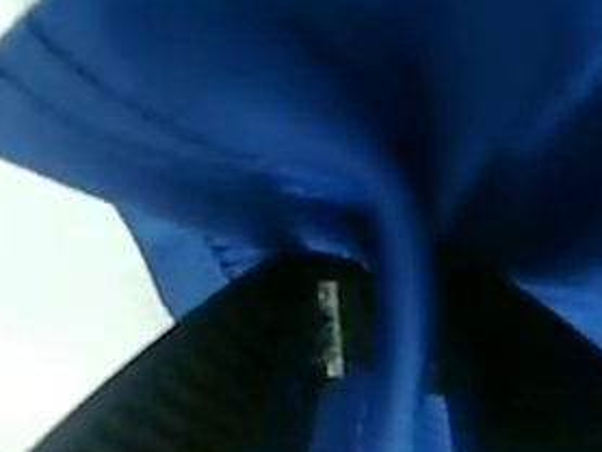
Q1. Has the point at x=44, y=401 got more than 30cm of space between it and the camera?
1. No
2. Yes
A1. 1

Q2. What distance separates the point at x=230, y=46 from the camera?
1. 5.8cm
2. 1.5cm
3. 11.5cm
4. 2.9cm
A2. 3

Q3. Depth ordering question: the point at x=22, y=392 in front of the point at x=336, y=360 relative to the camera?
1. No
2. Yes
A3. 1

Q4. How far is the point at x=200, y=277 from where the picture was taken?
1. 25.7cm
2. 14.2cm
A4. 2

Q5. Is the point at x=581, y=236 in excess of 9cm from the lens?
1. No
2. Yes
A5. 2

